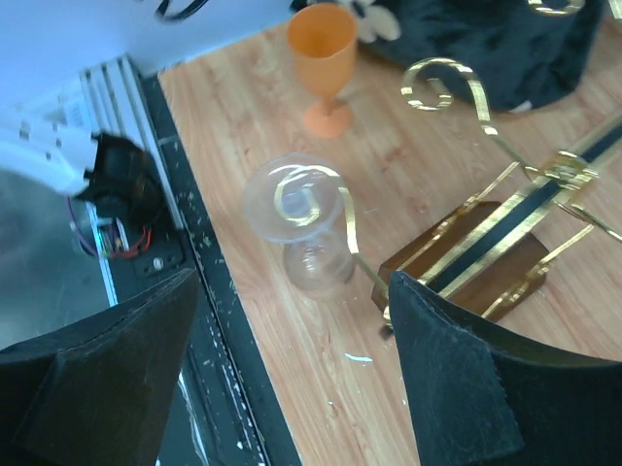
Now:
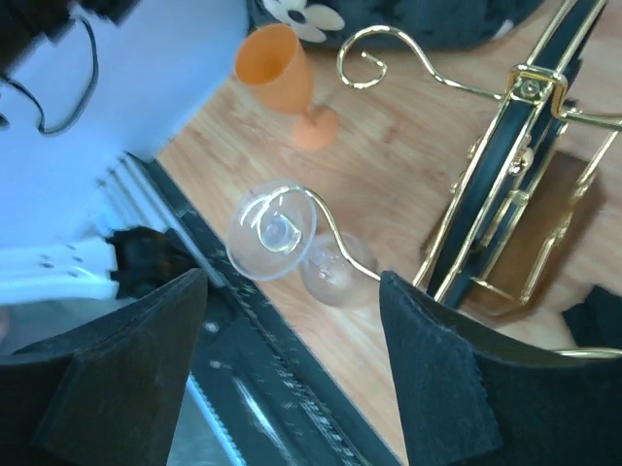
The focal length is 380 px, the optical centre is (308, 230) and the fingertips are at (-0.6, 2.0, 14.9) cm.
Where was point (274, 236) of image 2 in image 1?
[291, 205]
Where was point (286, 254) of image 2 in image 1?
[295, 226]
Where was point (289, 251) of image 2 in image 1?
[300, 225]
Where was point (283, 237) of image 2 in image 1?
[299, 209]
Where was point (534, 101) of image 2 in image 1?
[562, 185]
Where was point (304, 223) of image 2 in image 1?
[325, 206]
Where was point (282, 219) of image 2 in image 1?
[306, 193]
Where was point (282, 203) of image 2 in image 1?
[313, 178]
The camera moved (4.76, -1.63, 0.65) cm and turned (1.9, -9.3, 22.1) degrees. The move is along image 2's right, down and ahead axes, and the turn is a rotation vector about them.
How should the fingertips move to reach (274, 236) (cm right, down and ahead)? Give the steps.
Match in image 1: (291, 205)
Lens distortion: small
Without the rotation = (291, 205) rotated by (-1.9, 9.3, -22.1) degrees = (346, 214)
Shift in x = 346 − 274 = 72 px
Pixels from centre = 346 − 308 = 38 px
Depth = (focal length × move right − pixels from centre × move ahead) ÷ shift = (380 × 4.76 − 38 × 0.65) ÷ 72 = (1808.8 − 24.7) ÷ 72 = 1784.1 ÷ 72 = 24.8 cm
Right of the camera = (x − centre x) × depth ÷ focal length = (274 − 308) × 24.8 ÷ 380 = -2.2 cm
Down from the camera = (y − centre y) × depth ÷ focal length = (236 − 230) × 24.8 ÷ 380 = 0.4 cm
Offset = (right, down, depth) − fingertips = (-2.2, 0.4, 24.8) − (-0.6, 2.0, 14.9) = (-1.6, -1.6, 9.9) cm
Would closing now pinch that exact spot? no
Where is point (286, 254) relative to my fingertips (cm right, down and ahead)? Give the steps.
Match in image 1: (295, 226)
Lens distortion: small
Without the rotation = (295, 226) rotated by (-1.9, 9.3, -22.1) degrees = (357, 232)
Shift in x = 357 − 286 = 71 px
Pixels from centre = 357 − 308 = 49 px
Depth = (focal length × move right − pixels from centre × move ahead) ÷ shift = (380 × 4.76 − 49 × 0.65) ÷ 71 = (1808.8 − 31.85) ÷ 71 = 1776.95 ÷ 71 = 25.0 cm
Right of the camera = (x − centre x) × depth ÷ focal length = (286 − 308) × 25.0 ÷ 380 = -1.4 cm
Down from the camera = (y − centre y) × depth ÷ focal length = (254 − 230) × 25.0 ÷ 380 = 1.6 cm
Offset = (right, down, depth) − fingertips = (-1.4, 1.6, 25.0) − (-0.6, 2.0, 14.9) = (-0.8, -0.4, 10.1) cm
Would closing now pinch that exact spot? no
